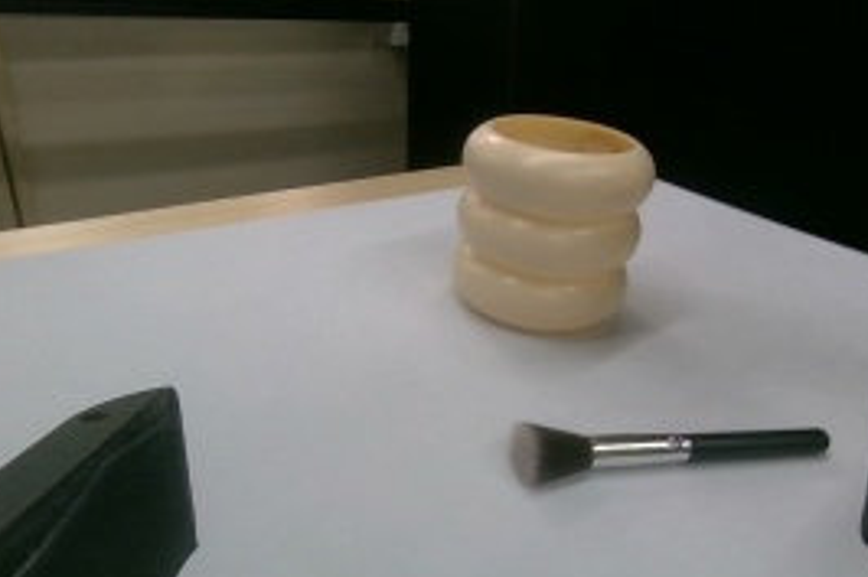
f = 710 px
**Which way, left or right, should you tell someone standing behind the camera and facing the same way to turn so the brush seen at [660, 454] is straight ahead?**
Right

**Is there more horizontal room between the brush seen at [660, 454] and the right edge of the photo than between it and the left edge?**
No

